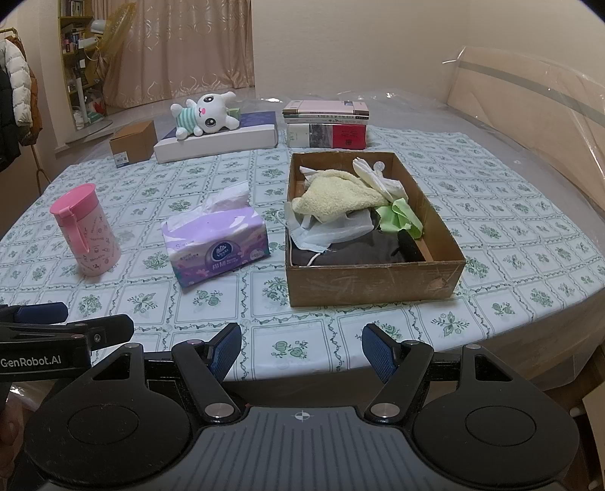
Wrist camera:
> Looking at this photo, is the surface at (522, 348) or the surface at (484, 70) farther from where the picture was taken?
the surface at (484, 70)
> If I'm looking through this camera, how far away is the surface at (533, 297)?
329 mm
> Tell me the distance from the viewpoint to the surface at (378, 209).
411 mm
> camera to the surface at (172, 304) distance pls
339 mm
